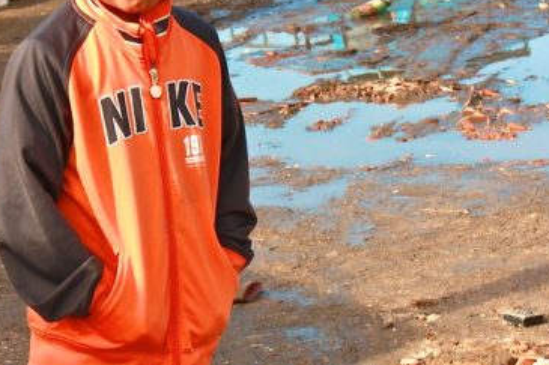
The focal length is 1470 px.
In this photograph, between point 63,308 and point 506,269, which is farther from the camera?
point 506,269

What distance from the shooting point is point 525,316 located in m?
5.43

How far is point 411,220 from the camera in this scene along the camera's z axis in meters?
6.77

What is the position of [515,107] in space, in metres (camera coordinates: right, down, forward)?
(1.41, -0.44, 8.73)

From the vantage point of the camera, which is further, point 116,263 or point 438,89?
point 438,89

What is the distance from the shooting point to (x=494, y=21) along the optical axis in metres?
11.4

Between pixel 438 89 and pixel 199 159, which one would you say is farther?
pixel 438 89

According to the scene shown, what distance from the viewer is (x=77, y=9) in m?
2.88

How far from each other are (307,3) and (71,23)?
1001 centimetres

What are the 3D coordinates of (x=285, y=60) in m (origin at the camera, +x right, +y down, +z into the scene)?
(0.07, -0.87, 10.49)

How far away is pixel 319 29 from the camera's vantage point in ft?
38.0

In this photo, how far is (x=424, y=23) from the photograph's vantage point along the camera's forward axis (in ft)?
37.8

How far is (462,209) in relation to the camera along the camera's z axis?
6.86 m

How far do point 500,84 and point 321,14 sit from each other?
312cm

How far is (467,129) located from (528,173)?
3.17ft

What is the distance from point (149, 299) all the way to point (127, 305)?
0.15ft

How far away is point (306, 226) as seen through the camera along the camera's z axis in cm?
676

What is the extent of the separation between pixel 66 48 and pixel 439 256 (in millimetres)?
3670

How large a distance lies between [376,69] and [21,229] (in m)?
7.34

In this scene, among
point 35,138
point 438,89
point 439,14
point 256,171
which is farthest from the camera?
point 439,14

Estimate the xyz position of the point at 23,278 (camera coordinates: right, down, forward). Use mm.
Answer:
(-484, 186, 2826)

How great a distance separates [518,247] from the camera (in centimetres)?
629

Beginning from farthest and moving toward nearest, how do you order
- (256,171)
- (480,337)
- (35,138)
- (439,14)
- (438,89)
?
1. (439,14)
2. (438,89)
3. (256,171)
4. (480,337)
5. (35,138)
